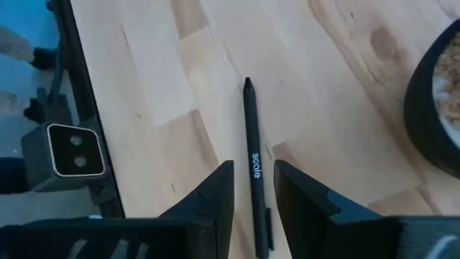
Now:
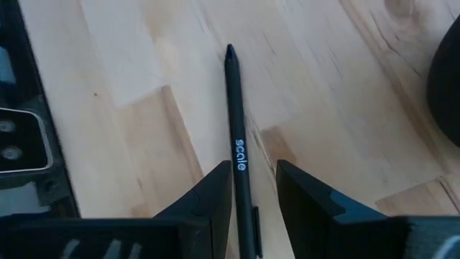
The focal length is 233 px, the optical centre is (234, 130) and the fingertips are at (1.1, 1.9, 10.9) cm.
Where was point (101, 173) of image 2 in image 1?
[142, 179]
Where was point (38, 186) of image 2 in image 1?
[91, 189]
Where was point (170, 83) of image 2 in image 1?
[199, 107]
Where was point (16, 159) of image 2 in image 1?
[83, 166]
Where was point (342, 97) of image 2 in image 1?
[338, 119]
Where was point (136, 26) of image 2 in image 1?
[172, 62]
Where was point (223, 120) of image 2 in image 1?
[242, 137]
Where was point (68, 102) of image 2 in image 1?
[117, 122]
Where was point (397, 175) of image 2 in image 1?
[383, 183]
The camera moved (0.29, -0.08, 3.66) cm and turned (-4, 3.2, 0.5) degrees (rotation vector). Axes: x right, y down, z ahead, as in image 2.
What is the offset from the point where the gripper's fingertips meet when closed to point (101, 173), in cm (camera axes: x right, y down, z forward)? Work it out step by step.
In image 1: (142, 179)
Lens distortion: small
With the camera's turn undone = (142, 179) rotated by (4, -3.2, -0.5) degrees = (128, 164)
Shift in x = 128 − 101 = 27 px
Pixels from centre = 128 − 234 = -106 px
Depth = (focal length × move right − pixels from centre × move ahead) ÷ shift = (233 × 0.29 − (-106) × 3.66) ÷ 27 = (67.57 − (-387.96)) ÷ 27 = 455.53 ÷ 27 = 16.9 cm
Right of the camera = (x − centre x) × depth ÷ focal length = (101 − 234) × 16.9 ÷ 233 = -9.6 cm
Down from the camera = (y − centre y) × depth ÷ focal length = (173 − 130) × 16.9 ÷ 233 = 3.1 cm
From the fingertips = (right, down, depth) − fingertips = (-9.6, 3.1, 16.9) − (1.1, 1.9, 10.9) = (-10.7, 1.2, 6.0) cm
Would the fingertips close on that exact spot? no
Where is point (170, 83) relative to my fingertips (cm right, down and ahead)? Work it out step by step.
In image 1: (199, 107)
Lens distortion: small
With the camera's turn undone = (199, 107) rotated by (4, -3.2, -0.5) degrees = (185, 90)
Shift in x = 185 − 170 = 15 px
Pixels from centre = 185 − 234 = -49 px
Depth = (focal length × move right − pixels from centre × move ahead) ÷ shift = (233 × 0.29 − (-49) × 3.66) ÷ 15 = (67.57 − (-179.34)) ÷ 15 = 246.91 ÷ 15 = 16.5 cm
Right of the camera = (x − centre x) × depth ÷ focal length = (170 − 234) × 16.5 ÷ 233 = -4.5 cm
Down from the camera = (y − centre y) × depth ÷ focal length = (83 − 130) × 16.5 ÷ 233 = -3.3 cm
From the fingertips = (right, down, depth) − fingertips = (-4.5, -3.3, 16.5) − (1.1, 1.9, 10.9) = (-5.6, -5.2, 5.6) cm
Would the fingertips close on that exact spot? no
